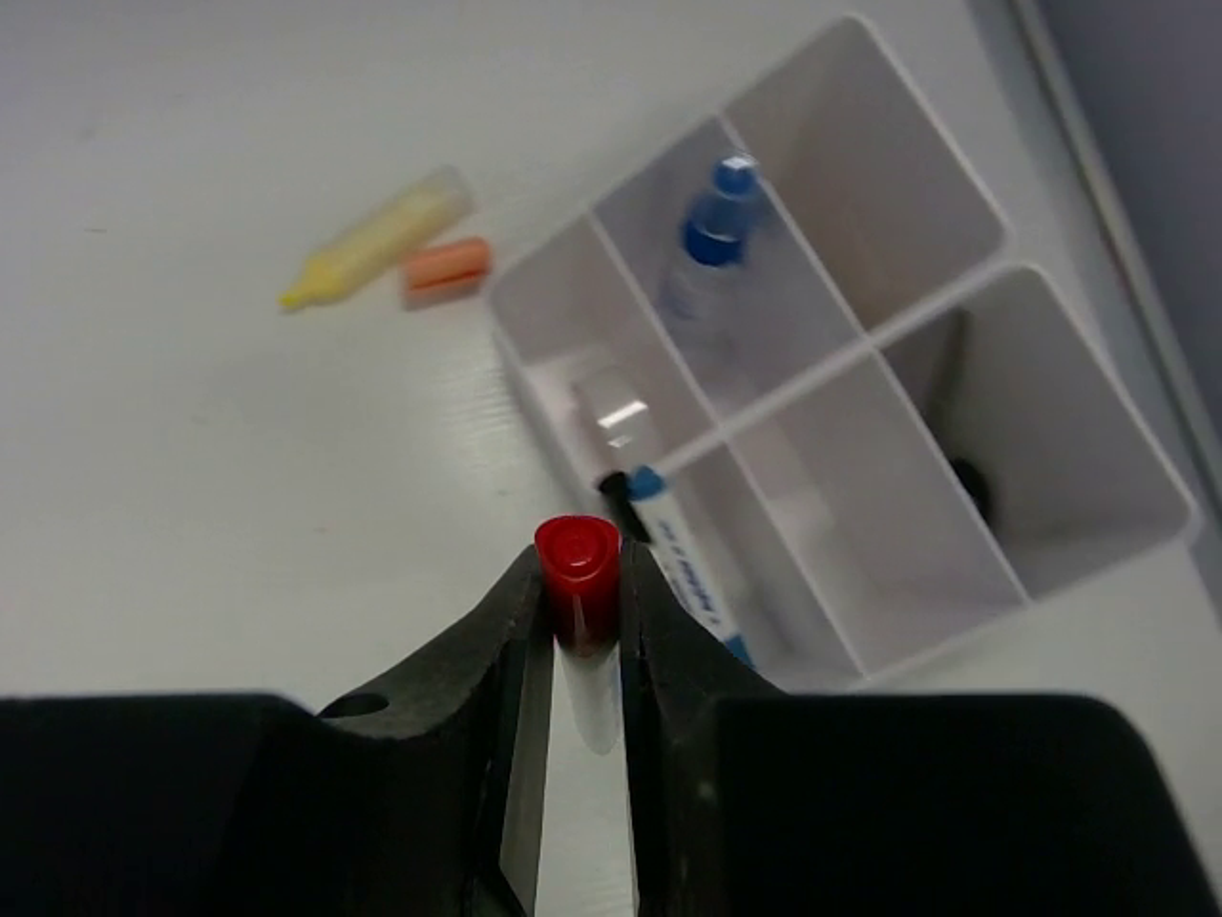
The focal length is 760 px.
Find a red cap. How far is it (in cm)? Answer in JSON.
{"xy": [579, 545], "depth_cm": 13.0}
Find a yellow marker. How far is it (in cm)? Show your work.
Position in the image: (434, 201)
Edges: (283, 307), (464, 183)
Apparent size = √((464 − 283)² + (307 − 183)²) = 219 px
Actual size ≈ 10.2 cm
Depth = focal length × actual size / apparent size = 760 × 10.2 / 219 = 35.4 cm
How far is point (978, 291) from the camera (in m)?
0.23
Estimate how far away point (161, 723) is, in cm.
3.4
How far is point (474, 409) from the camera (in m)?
0.34
